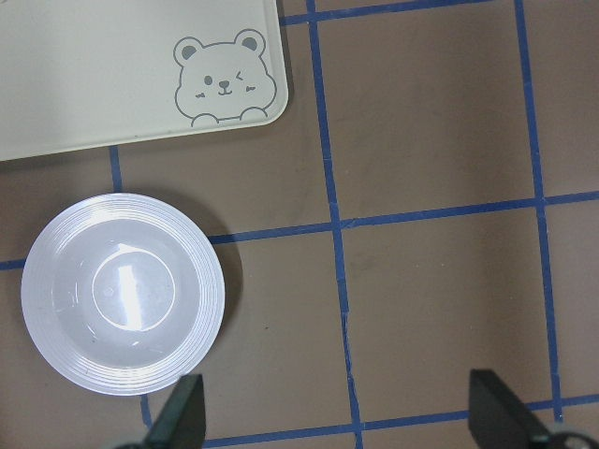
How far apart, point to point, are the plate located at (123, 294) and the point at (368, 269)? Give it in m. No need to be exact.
around 0.28m
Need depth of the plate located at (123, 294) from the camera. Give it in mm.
around 500mm
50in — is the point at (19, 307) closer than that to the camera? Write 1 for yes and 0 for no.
1
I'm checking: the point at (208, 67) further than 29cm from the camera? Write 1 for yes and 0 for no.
1
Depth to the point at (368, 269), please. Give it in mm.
around 504mm
